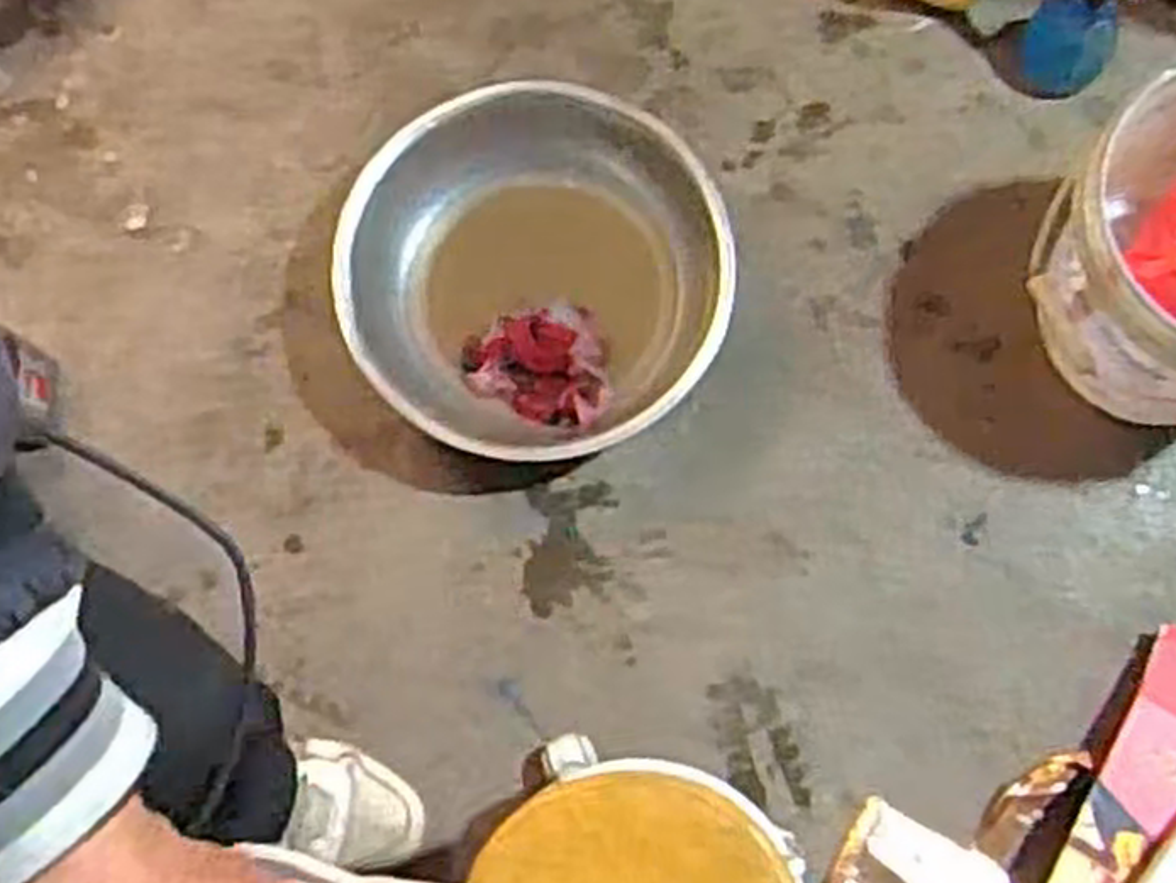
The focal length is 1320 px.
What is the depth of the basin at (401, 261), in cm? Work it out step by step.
Opposite edges: (328, 271), (738, 271)
Actual size ≈ 38.9 cm
Apparent size = 738 − 328 = 410 px
Distance = focal length × actual size ÷ apparent size = 1320 × 38.9 ÷ 410 = 125.2 cm
